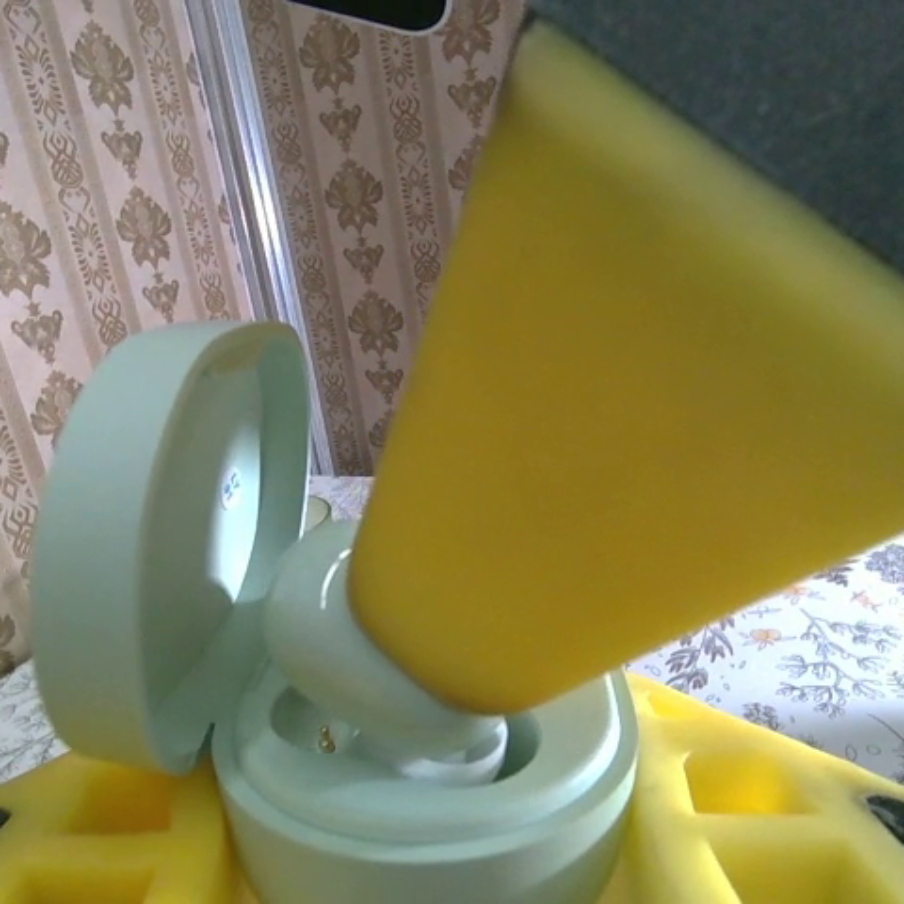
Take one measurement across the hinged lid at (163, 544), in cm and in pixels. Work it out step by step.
Actual span ≈ 3.7 cm
Opposite edges: (110, 759), (219, 324)
Span in the image = sqrt((219 - 110)^2 + (759 - 324)^2) = 448 px
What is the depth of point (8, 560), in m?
0.56
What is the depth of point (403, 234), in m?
0.75
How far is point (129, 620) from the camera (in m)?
0.05
